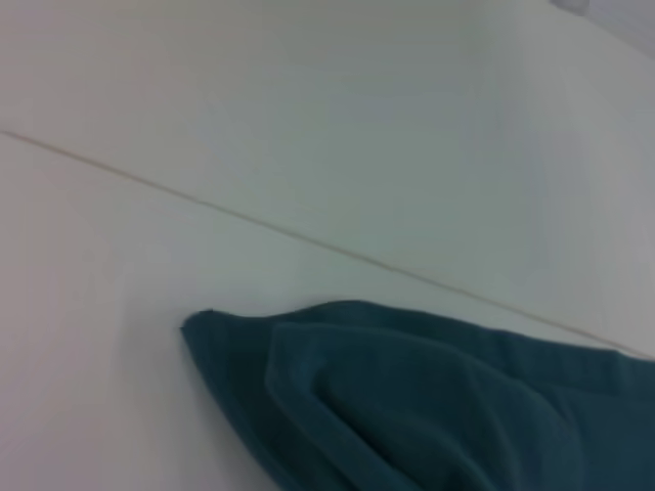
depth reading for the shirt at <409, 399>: 27.1 cm
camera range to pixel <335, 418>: 24.8 cm
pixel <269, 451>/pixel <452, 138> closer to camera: pixel <269, 451>
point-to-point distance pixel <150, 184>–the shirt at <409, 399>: 15.2 cm
